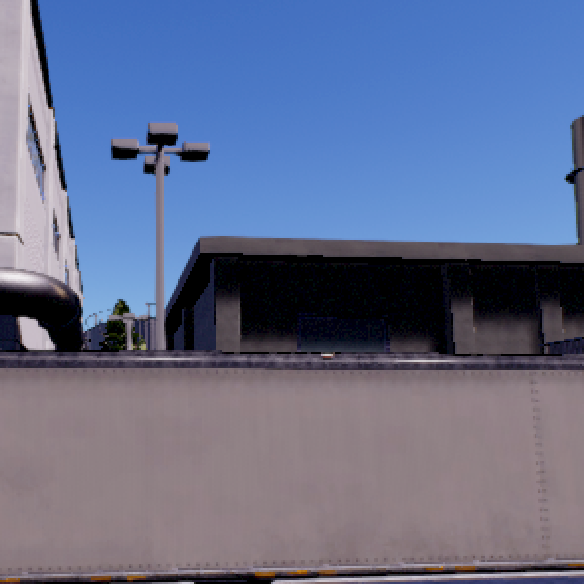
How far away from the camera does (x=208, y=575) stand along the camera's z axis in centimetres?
745

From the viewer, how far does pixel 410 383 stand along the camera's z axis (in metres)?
8.80

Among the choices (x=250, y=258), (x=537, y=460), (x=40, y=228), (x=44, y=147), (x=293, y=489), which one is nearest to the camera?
(x=293, y=489)

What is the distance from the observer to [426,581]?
39.7 feet

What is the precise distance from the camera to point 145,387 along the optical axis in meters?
7.76

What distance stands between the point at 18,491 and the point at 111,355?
2.03 m

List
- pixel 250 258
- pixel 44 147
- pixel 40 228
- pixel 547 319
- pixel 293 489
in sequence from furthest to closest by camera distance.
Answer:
pixel 547 319 > pixel 250 258 > pixel 44 147 > pixel 40 228 > pixel 293 489

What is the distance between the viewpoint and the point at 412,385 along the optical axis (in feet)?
28.9

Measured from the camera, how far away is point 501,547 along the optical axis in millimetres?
8649

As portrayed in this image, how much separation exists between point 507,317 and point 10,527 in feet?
83.6

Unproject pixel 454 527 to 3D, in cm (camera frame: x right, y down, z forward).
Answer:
(204, 310, 852)

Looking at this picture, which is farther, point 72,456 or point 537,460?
point 537,460

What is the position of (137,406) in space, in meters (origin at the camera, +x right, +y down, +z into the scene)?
(-1.96, 1.46, 7.68)

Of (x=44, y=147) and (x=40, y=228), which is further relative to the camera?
(x=44, y=147)

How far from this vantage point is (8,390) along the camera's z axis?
7.26 meters

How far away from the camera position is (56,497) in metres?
7.14

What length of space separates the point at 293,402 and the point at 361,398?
2.99 ft

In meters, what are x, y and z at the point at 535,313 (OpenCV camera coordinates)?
(10.04, 1.14, 29.61)

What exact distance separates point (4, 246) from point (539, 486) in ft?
38.3

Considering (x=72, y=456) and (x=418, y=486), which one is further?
(x=418, y=486)

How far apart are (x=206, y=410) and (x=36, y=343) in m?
13.7

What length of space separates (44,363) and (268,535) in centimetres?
355

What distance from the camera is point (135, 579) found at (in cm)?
718
